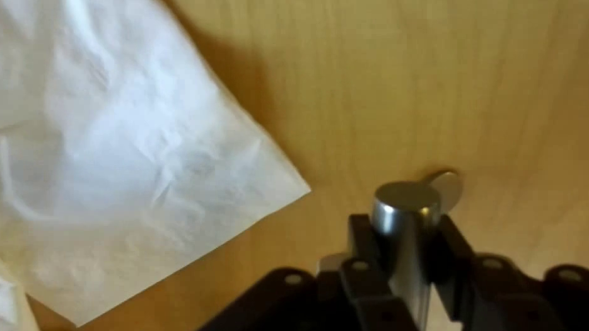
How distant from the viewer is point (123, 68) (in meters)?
0.193

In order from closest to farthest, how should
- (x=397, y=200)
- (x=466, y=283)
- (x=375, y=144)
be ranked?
(x=466, y=283)
(x=397, y=200)
(x=375, y=144)

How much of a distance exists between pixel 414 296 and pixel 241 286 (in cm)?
13.8

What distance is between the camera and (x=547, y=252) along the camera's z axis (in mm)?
279

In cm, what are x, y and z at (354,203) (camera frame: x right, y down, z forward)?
(3.2, 2.1, 24.4)

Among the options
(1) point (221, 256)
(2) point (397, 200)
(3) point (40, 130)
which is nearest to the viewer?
(2) point (397, 200)

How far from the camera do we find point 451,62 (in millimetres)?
208

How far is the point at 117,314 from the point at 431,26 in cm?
23.0

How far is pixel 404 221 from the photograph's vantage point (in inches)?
5.56

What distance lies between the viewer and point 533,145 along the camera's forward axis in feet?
0.774

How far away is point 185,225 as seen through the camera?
240mm

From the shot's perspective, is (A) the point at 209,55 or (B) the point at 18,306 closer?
(A) the point at 209,55

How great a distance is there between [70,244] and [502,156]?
22.7 centimetres

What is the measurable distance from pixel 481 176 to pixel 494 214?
3.0 centimetres

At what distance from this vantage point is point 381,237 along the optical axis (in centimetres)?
14.7

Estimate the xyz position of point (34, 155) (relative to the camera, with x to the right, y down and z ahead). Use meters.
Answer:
(-0.113, -0.004, 0.209)

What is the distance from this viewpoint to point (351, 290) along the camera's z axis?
0.369ft

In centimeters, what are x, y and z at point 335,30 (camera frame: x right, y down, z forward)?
(1.7, -5.6, 19.6)

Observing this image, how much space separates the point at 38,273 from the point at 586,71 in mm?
295

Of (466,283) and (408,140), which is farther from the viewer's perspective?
(408,140)

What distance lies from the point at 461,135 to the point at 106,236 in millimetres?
186

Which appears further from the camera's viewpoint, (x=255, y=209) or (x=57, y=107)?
(x=255, y=209)

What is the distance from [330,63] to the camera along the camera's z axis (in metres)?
0.203
